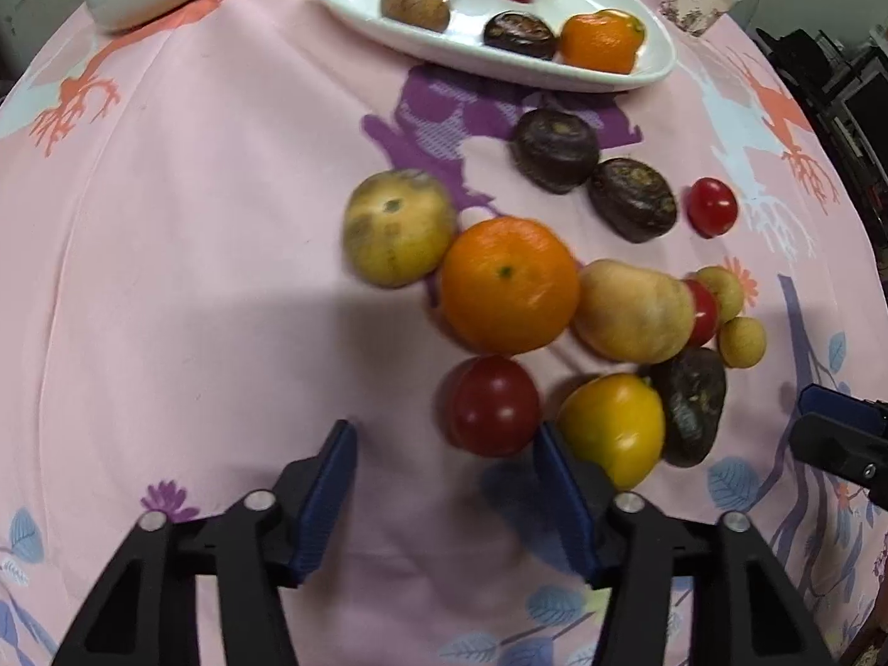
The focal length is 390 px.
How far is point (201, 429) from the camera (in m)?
0.114
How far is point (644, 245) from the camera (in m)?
0.163
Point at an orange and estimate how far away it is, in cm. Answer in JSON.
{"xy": [507, 273], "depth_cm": 10.9}
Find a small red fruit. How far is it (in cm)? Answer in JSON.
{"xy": [713, 208], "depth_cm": 15.9}
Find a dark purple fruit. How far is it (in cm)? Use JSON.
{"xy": [556, 151], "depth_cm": 14.3}
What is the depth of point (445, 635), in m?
0.106
